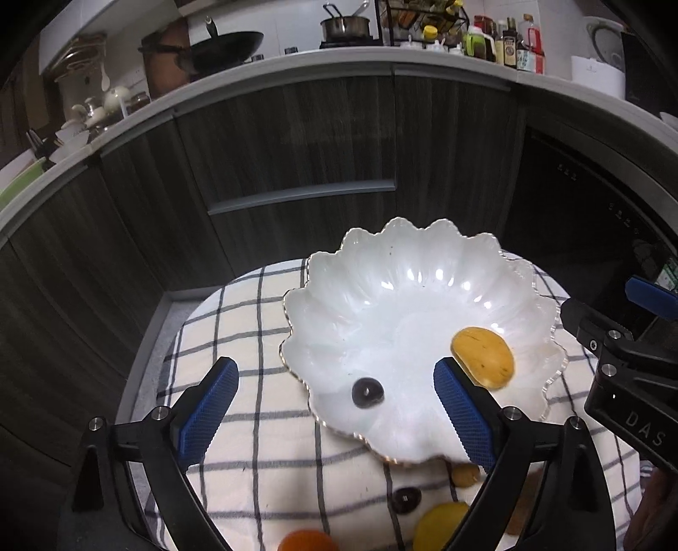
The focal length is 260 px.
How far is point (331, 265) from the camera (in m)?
0.30
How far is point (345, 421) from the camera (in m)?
0.19
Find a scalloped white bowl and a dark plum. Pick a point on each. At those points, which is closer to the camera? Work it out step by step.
Scalloped white bowl: at (407, 263), depth ≈ 33.2 cm
Dark plum: at (368, 392), depth ≈ 21.5 cm
Comparison: 21.5 < 33.2
Answer: dark plum
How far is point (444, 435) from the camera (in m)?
0.19
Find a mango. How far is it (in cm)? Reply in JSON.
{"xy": [482, 357], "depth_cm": 20.9}
